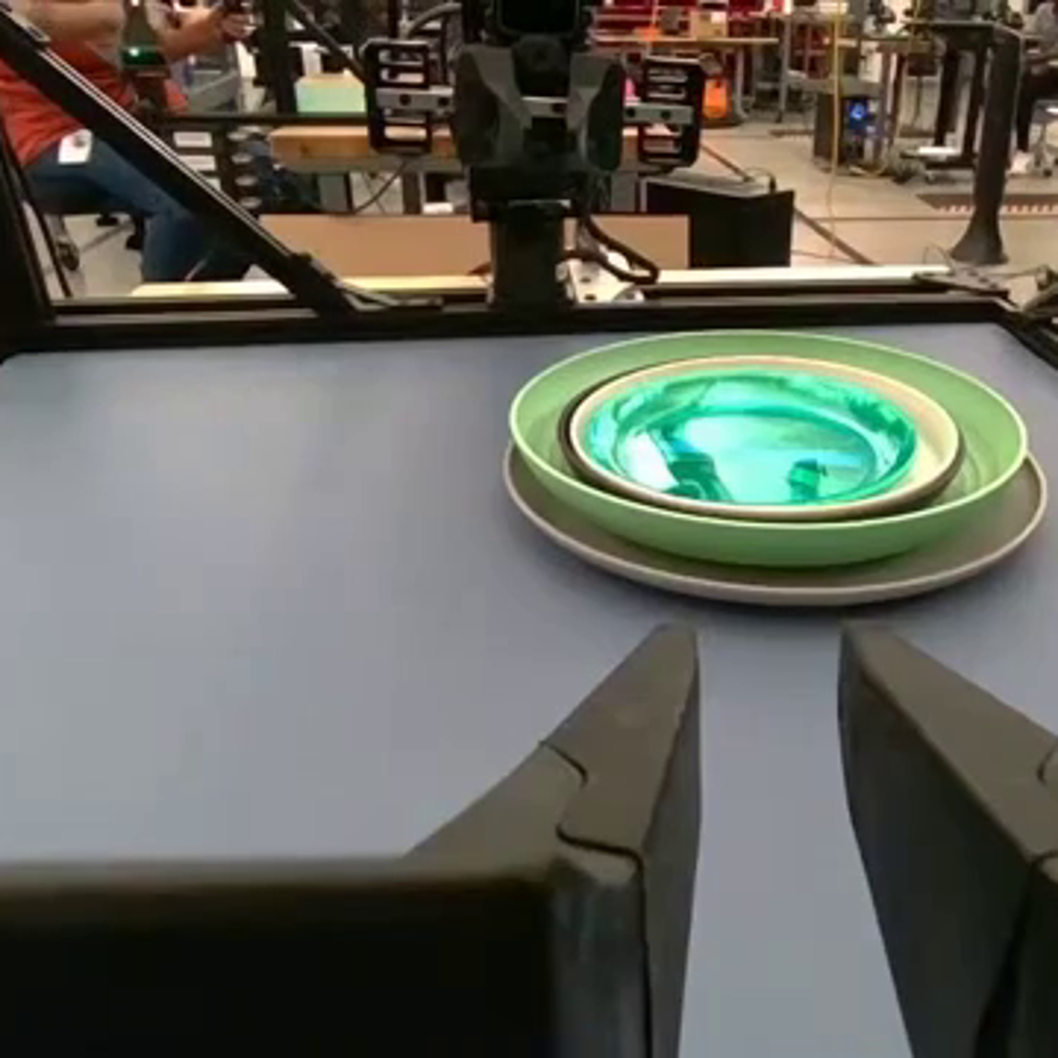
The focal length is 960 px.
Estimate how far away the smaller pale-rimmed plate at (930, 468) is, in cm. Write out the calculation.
Real size ≈ 18.2 cm
Edges: (565, 439), (962, 439)
Size in the image = 962 - 565 = 397 px
Distance from the camera = focal length × real size / size in the image = 960 × 18.2 / 397 = 44.0 cm
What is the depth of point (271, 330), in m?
0.682
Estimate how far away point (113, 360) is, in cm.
64.4
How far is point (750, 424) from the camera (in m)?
0.492
